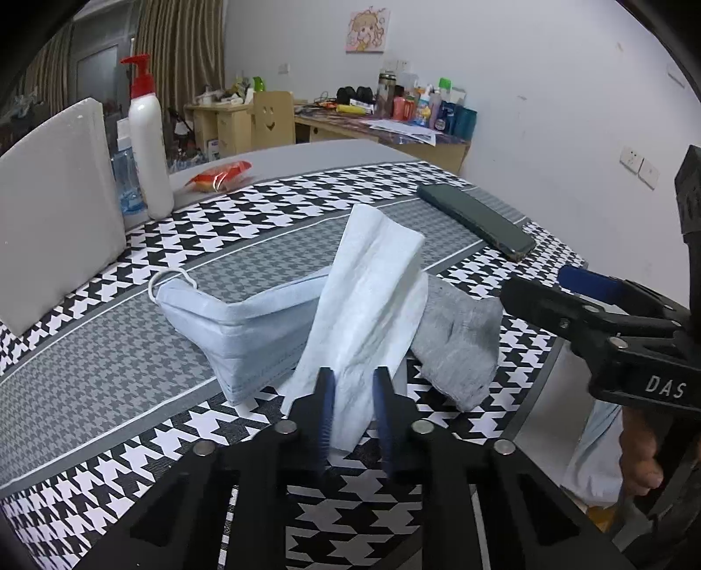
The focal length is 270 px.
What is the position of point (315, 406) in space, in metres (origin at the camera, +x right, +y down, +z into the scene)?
(-0.013, 0.036, 0.091)

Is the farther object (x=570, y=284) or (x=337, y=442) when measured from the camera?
(x=570, y=284)

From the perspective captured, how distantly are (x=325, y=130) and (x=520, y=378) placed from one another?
0.905 meters

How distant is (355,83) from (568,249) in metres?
1.463

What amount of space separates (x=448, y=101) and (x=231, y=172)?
1043 mm

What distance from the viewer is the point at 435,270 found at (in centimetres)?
22.1

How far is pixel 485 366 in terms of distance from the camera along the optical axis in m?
0.127

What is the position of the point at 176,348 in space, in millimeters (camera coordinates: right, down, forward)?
(-109, 27, 140)

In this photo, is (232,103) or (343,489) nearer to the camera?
(343,489)

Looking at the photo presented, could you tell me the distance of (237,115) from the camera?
1.233 metres

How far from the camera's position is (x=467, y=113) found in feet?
2.646

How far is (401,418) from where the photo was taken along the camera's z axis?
0.087m

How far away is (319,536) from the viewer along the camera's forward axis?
0.085 meters

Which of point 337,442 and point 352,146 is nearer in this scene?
point 337,442

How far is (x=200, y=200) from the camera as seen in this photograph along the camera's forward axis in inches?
10.59

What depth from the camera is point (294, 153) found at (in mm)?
411

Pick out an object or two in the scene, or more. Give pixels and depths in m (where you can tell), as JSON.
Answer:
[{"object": "houndstooth tablecloth", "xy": [110, 465]}, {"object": "light blue face mask", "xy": [237, 325], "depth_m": 0.095}, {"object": "white pump bottle", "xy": [149, 145], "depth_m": 0.176}, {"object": "white tissue", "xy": [373, 303], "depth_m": 0.125}, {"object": "upright white foam board", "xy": [53, 219]}, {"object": "red packet", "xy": [219, 173], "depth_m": 0.276}]

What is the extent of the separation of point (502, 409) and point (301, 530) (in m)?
0.129
